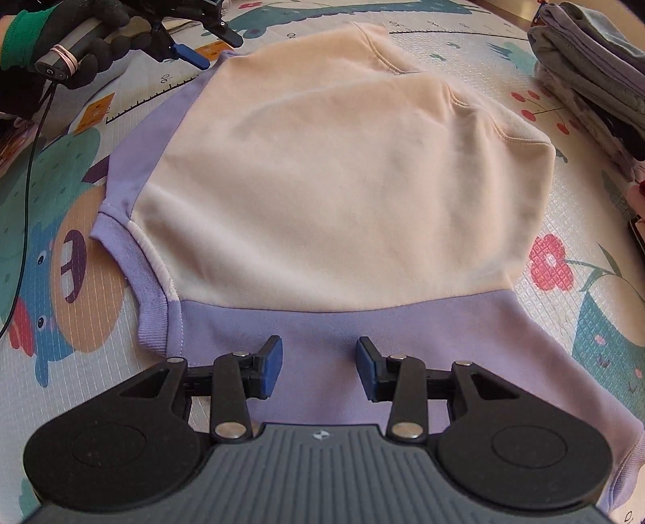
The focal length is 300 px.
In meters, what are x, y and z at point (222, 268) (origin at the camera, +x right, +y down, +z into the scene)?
(-0.066, 0.004, 0.192)

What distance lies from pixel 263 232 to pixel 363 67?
24.2cm

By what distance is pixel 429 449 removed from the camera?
5.0cm

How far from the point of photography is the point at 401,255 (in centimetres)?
20.1

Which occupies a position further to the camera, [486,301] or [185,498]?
[486,301]

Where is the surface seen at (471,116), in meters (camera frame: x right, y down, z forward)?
(0.147, -0.145, 0.248)

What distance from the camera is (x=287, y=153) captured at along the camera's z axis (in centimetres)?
24.0

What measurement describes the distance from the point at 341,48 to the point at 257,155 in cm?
18.9

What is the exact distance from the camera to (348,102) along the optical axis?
261 millimetres

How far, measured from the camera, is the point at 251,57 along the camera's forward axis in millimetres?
275

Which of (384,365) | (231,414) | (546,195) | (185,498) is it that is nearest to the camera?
(185,498)

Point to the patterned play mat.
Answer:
(584,315)

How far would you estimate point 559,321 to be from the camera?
17.7 centimetres

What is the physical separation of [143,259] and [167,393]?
167mm

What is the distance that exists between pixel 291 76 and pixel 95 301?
29.9cm

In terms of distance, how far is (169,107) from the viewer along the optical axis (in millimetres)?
289

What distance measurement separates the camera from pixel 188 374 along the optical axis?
82 mm

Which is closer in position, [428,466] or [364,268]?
[428,466]
